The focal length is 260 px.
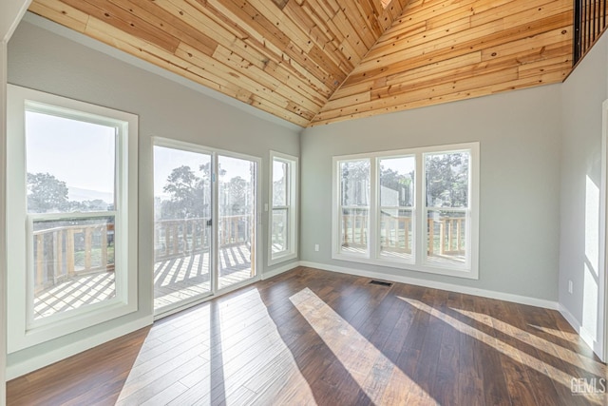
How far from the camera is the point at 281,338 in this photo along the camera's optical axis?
250 cm

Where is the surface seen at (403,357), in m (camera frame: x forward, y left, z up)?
(2.21, -0.85, -1.32)

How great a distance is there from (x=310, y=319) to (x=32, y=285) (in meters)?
2.48

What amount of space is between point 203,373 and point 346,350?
3.93 feet

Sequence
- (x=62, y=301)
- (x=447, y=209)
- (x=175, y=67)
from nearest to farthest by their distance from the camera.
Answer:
(x=62, y=301)
(x=175, y=67)
(x=447, y=209)

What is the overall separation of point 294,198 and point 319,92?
197 centimetres

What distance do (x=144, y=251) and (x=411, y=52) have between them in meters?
4.40

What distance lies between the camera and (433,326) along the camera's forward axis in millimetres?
2750

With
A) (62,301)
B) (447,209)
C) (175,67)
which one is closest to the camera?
(62,301)

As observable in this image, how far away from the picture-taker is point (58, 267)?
88.0 inches

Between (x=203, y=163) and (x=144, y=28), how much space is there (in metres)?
1.51

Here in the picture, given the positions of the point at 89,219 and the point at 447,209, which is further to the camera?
the point at 447,209

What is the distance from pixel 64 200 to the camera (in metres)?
2.27

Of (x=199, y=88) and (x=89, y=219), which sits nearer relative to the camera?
(x=89, y=219)

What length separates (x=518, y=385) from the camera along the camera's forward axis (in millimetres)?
1880

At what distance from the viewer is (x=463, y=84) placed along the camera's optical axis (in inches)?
142

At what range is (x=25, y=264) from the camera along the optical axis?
2.00 meters

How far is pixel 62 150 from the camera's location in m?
2.26

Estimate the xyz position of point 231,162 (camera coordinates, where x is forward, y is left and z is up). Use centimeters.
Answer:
(383, 108, 61)

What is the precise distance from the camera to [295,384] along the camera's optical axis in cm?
188

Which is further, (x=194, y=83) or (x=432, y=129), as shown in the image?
(x=432, y=129)

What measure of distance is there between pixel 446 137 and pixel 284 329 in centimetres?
343

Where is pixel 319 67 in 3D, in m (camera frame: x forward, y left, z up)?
(3.88, -0.24, 2.04)
